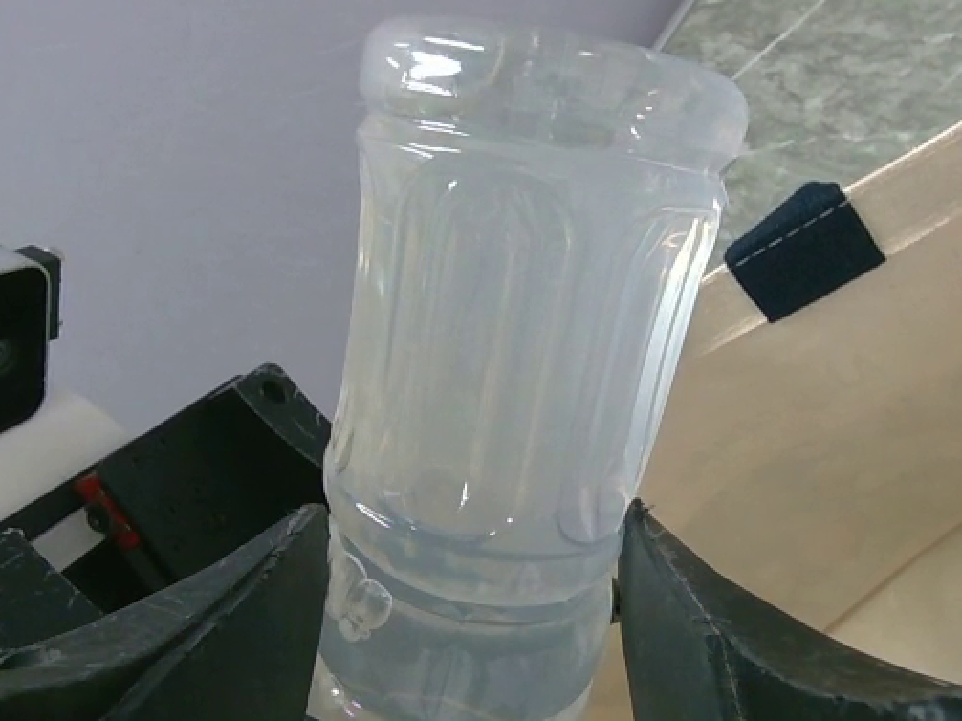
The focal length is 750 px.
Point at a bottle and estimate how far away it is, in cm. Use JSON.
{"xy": [542, 163], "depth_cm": 10.8}
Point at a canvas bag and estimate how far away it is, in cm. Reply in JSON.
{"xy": [876, 454], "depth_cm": 31.3}
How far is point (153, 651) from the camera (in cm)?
7.1
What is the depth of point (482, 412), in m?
0.122
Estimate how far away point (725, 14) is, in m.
0.577
